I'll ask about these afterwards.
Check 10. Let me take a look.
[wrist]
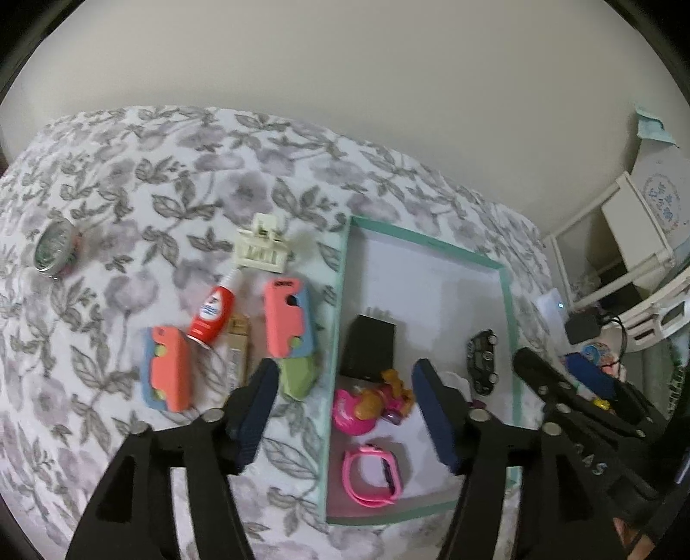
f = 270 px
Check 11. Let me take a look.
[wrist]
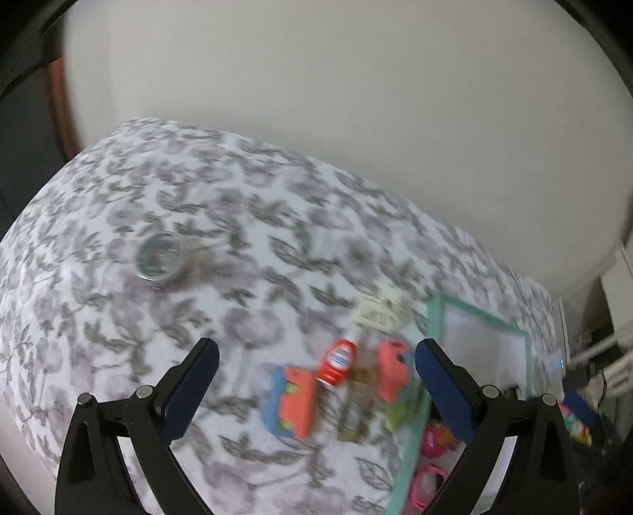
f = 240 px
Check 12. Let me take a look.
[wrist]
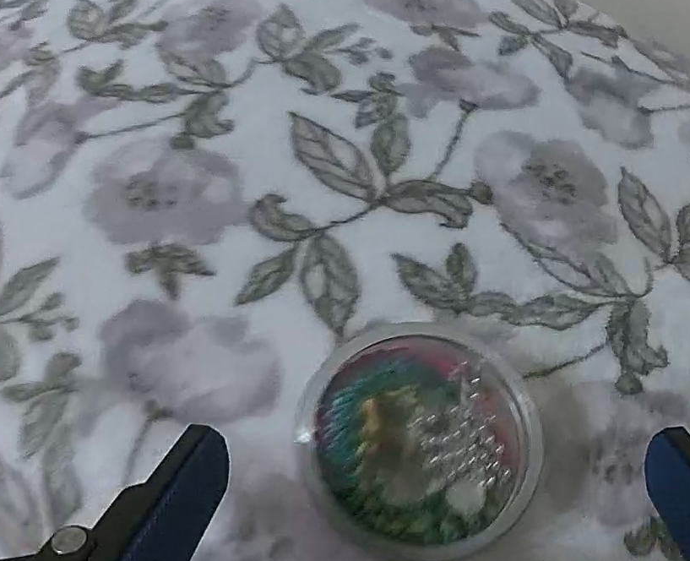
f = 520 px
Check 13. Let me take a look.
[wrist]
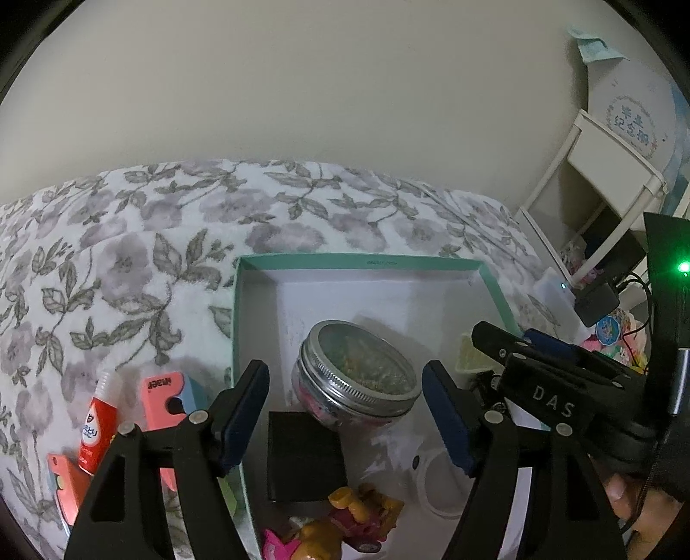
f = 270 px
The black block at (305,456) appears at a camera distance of 11.6 cm.
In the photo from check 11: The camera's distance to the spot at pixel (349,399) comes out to 21.6 cm.
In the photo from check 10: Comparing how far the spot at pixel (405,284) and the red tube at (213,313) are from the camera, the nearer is the red tube at (213,313).
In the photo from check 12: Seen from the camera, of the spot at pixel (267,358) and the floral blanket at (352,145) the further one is the floral blanket at (352,145).
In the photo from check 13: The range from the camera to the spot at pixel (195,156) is 29.2 cm.
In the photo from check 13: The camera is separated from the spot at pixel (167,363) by 15.0 cm.
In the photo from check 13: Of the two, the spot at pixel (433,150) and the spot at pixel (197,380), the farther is the spot at pixel (433,150).
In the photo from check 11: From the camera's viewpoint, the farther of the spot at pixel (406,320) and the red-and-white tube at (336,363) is the spot at pixel (406,320).
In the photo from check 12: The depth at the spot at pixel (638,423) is 16.6 cm.
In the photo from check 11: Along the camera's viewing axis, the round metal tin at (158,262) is 23.3 cm out.
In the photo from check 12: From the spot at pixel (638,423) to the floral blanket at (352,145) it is 16.6 cm.
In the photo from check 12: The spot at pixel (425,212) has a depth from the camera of 20.9 cm.
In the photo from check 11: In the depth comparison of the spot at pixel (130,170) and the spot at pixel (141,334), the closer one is the spot at pixel (141,334).
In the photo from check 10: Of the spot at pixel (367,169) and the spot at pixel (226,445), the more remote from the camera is the spot at pixel (367,169).
